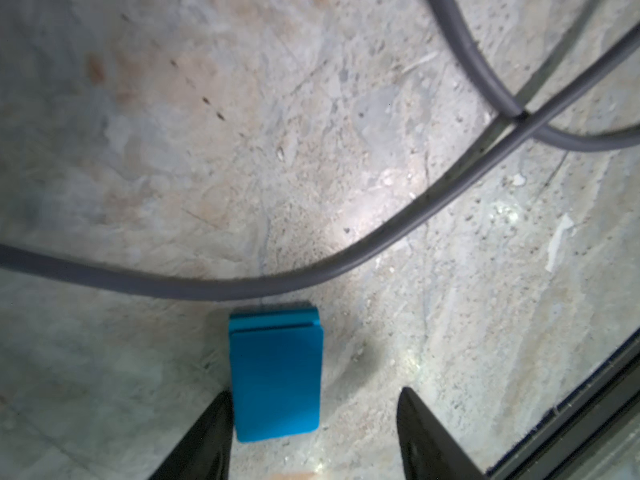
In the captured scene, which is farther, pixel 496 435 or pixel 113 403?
pixel 496 435

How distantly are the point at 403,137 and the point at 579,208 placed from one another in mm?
82

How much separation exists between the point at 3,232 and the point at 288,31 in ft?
0.279

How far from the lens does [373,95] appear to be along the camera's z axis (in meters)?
0.077

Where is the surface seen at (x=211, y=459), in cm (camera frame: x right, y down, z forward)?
(-3.0, 5.6, 7.2)

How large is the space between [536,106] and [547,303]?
7.8 centimetres

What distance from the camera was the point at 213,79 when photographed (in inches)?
2.65

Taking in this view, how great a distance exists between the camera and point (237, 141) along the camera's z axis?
72mm

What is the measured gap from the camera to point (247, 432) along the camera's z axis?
3.42 inches

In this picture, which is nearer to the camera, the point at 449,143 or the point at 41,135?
the point at 41,135

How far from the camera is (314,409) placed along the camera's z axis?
3.56 inches

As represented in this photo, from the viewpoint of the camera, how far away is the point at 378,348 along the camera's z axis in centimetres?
10.4

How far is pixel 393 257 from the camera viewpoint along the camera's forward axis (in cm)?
9.4

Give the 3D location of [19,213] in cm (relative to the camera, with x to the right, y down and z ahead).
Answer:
(-7.5, -0.6, 6.5)

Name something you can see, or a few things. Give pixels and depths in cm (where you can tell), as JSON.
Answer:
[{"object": "blue player", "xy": [275, 373], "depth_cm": 8.3}, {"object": "grey cable", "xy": [144, 280]}]

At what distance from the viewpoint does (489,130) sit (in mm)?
89

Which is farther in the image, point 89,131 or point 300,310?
point 300,310

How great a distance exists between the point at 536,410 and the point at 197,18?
0.209 metres
